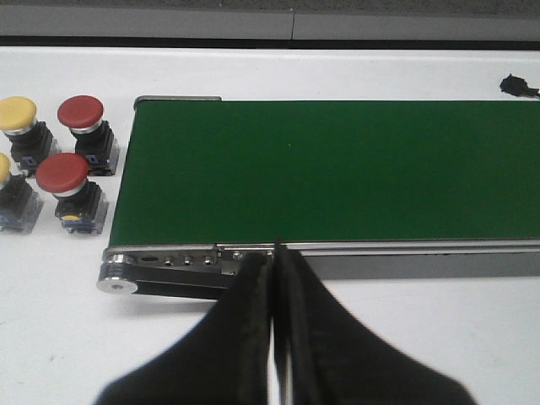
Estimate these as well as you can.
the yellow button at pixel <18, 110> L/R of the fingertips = left
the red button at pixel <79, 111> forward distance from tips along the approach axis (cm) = 27.4
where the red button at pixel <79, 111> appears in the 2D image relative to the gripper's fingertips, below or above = above
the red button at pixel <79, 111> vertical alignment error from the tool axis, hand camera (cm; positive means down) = -0.3
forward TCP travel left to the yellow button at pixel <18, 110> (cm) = 27.4
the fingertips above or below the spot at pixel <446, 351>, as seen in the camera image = above
